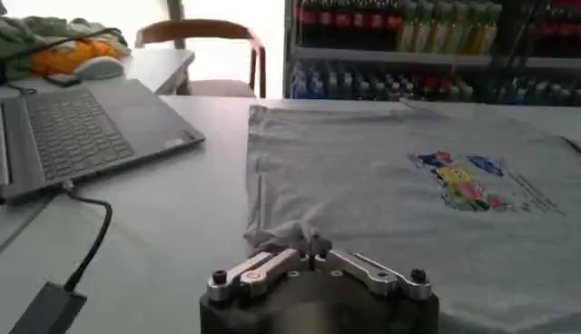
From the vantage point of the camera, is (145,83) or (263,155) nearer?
(263,155)

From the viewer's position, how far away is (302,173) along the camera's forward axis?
1.393 ft

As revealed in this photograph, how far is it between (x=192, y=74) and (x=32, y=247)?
1813mm

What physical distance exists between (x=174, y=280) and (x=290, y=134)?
31.2cm

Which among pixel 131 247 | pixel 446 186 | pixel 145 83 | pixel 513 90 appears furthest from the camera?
pixel 513 90

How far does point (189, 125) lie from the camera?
1.651 ft

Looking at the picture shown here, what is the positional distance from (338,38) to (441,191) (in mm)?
1061

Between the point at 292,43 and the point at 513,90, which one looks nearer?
the point at 292,43

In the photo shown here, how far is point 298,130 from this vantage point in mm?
532

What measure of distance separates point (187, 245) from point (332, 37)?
120.1 centimetres

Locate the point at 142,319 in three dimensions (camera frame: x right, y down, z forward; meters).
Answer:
(-0.122, 0.122, 0.243)

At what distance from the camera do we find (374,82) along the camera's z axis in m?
1.423

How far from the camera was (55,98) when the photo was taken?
571 mm

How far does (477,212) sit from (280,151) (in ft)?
0.922

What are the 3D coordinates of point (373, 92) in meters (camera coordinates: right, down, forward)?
(0.381, -0.365, 1.388)

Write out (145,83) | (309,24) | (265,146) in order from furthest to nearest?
1. (309,24)
2. (145,83)
3. (265,146)

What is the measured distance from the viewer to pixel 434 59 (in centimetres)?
131.7

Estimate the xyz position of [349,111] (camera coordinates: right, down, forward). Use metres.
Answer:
(0.118, -0.122, 0.612)

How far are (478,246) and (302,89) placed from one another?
1.186 metres

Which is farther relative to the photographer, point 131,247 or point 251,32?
point 251,32

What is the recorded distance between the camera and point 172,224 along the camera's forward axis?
0.333m

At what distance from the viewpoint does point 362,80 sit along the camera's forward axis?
4.679ft

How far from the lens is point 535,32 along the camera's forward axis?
118.0 cm
